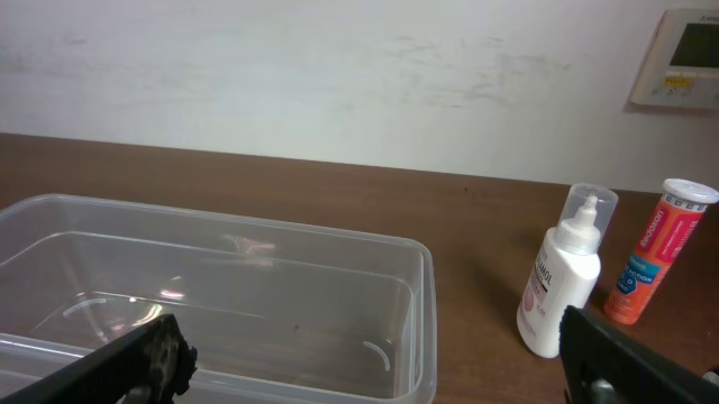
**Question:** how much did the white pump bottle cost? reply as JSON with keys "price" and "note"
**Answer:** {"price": null, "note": "can't tell the price from the photo"}

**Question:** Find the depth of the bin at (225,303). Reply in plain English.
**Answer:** About 32.1cm.

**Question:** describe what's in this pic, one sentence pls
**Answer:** An empty clear plastic bin sits on a brown wooden surface next to a white bottle with a clear cap and an orange-red tube with a white lid, with a wall-mounted panel behind and dark gripper fingers at the bottom edge.

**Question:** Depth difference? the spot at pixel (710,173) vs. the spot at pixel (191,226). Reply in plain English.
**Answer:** Approximately 27.8cm.

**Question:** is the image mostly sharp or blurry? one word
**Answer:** Sharp

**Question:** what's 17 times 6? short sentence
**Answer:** 17 times 6 is 102.

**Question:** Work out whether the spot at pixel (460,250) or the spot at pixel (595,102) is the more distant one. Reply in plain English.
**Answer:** My answer is the spot at pixel (595,102).

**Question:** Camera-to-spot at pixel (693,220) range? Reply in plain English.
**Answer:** 28.0cm from the camera.

